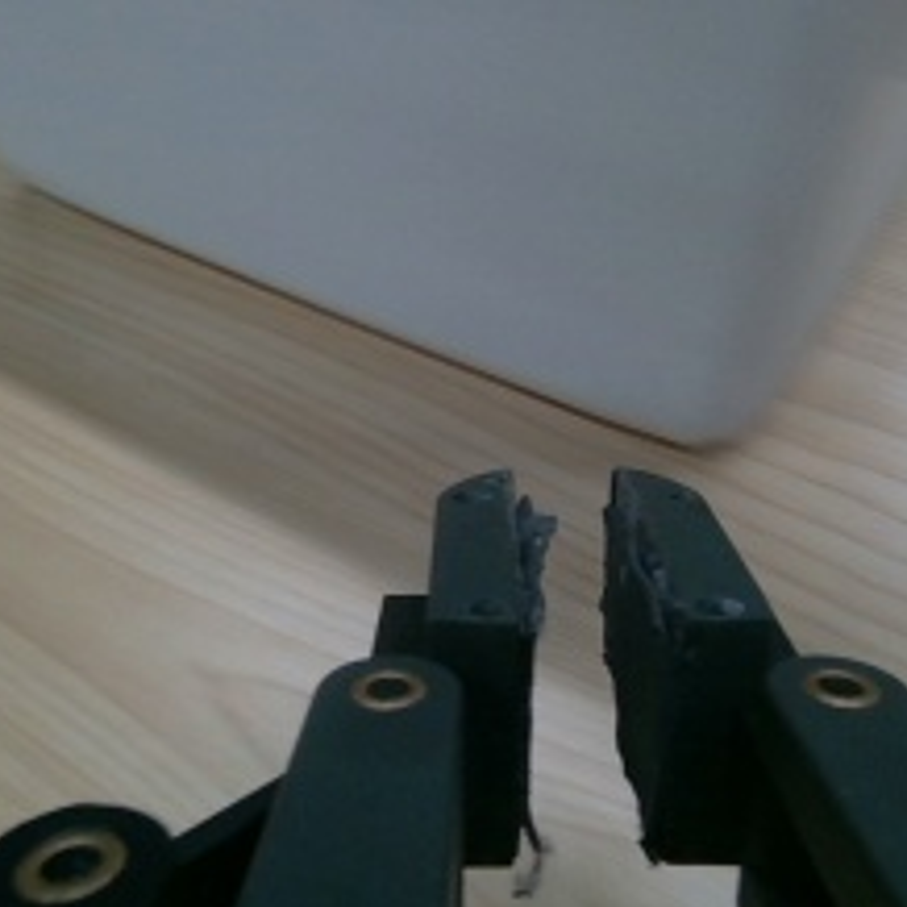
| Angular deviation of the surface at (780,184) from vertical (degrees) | 0° |
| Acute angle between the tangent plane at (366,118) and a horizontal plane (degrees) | 90° |
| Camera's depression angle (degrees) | 47° |
